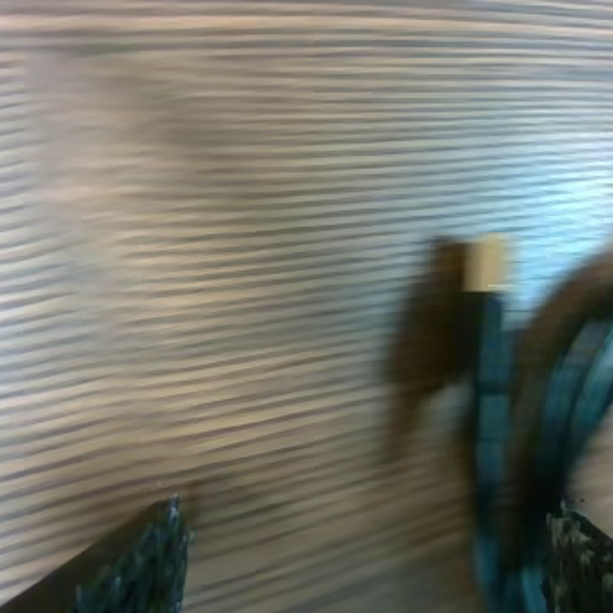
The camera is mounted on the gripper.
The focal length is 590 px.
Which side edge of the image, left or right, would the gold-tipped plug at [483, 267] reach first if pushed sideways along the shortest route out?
Right
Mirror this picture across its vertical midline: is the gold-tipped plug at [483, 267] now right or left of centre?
Left
